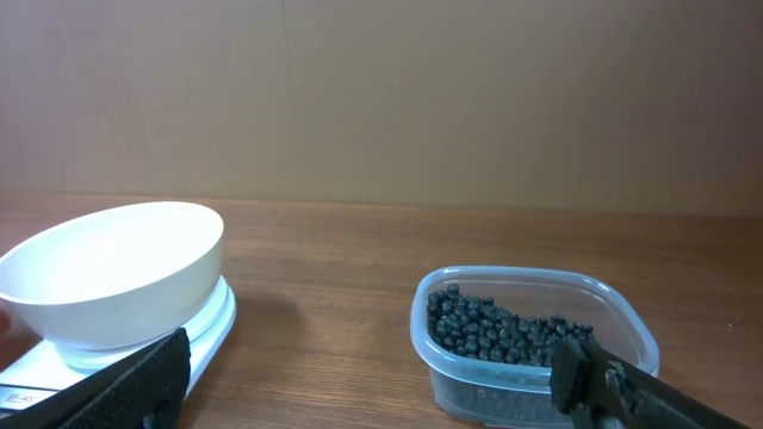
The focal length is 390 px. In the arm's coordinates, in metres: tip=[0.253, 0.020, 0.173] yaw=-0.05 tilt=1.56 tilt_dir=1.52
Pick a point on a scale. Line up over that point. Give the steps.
Scale: at (212, 324)
Where the gripper would land: below the picture
Gap right in the picture ~ -0.149 m
Gap up in the picture ~ 0.194 m
Picture right, in the arm's axes = (cos(yaw), sin(yaw)) = (cos(-0.05), sin(-0.05)) = (0.999, -0.050)
Picture up, in the arm's axes = (-sin(yaw), cos(yaw)) = (0.050, 0.999)
Move = gap right * picture right + gap up * picture up = -0.149 * (0.999, -0.050) + 0.194 * (0.050, 0.999) = (-0.139, 0.201) m
Target = tip + move = (0.253, 0.020) + (-0.139, 0.201) = (0.114, 0.221) m
Distance to move = sqrt((-0.139)**2 + 0.201**2) = 0.244 m
Already lined up (within 0.02 m)? 0.244 >= 0.02, so no
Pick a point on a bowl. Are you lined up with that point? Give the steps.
Bowl: at (118, 268)
Where the gripper would land: below the picture
Gap right in the picture ~ -0.259 m
Gap up in the picture ~ 0.247 m
Picture right, in the arm's axes = (cos(yaw), sin(yaw)) = (cos(-0.05), sin(-0.05)) = (0.999, -0.050)
Picture up, in the arm's axes = (-sin(yaw), cos(yaw)) = (0.050, 0.999)
Move = gap right * picture right + gap up * picture up = -0.259 * (0.999, -0.050) + 0.247 * (0.050, 0.999) = (-0.246, 0.260) m
Target = tip + move = (0.253, 0.020) + (-0.246, 0.260) = (0.007, 0.280) m
Distance to move = sqrt((-0.246)**2 + 0.260**2) = 0.358 m
Lined up (within 0.02 m)? 0.358 >= 0.02, so no
